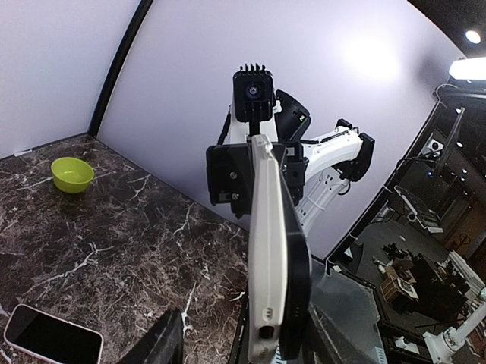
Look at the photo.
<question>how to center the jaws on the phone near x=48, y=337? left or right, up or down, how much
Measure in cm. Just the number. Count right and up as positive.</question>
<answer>(-27.8, -22.7)</answer>
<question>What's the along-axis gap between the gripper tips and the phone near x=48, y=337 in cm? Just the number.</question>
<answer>8.5</answer>
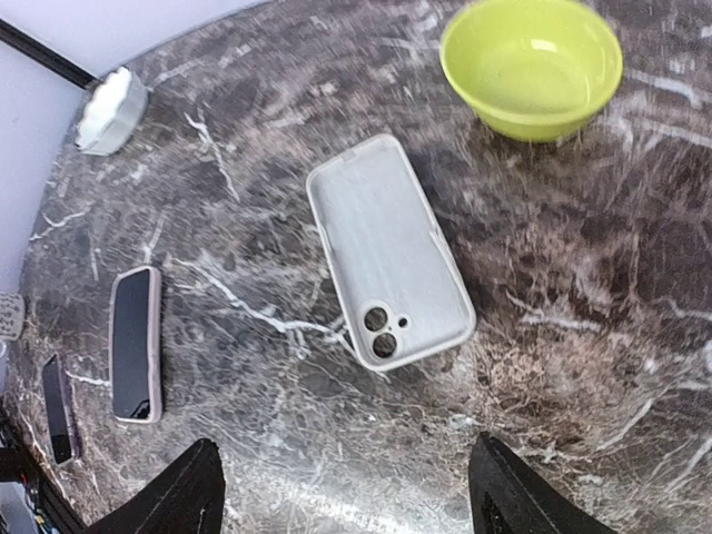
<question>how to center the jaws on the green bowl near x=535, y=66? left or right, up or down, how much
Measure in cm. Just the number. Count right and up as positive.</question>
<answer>(13.1, 12.0)</answer>
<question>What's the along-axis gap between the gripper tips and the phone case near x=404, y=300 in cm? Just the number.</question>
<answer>13.9</answer>
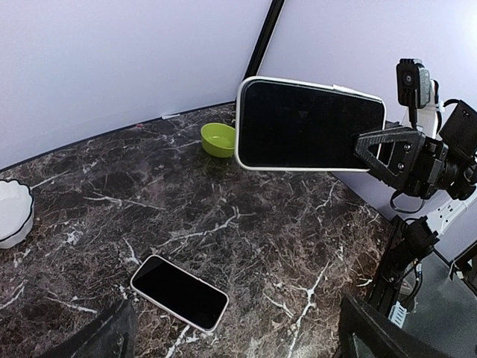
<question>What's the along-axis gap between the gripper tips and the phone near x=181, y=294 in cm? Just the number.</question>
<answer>20.2</answer>
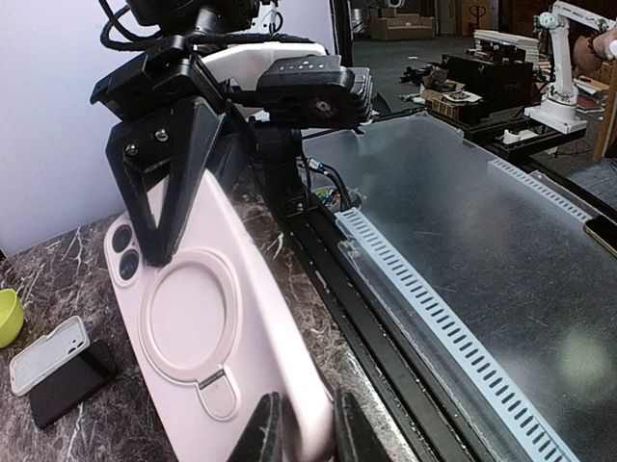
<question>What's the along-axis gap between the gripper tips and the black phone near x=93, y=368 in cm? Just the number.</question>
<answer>17.4</answer>
